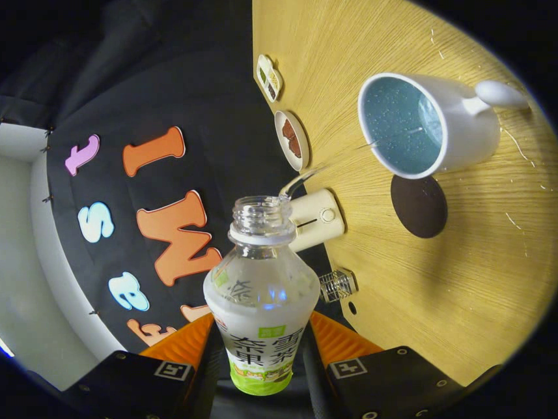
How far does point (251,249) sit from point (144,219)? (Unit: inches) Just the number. 32.7
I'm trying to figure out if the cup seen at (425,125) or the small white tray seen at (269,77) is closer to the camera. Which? cup
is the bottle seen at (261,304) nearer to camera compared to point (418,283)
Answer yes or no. Yes
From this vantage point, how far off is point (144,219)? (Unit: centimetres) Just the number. 73.5
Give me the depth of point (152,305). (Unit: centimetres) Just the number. 75.4
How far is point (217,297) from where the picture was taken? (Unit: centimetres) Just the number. 8.9
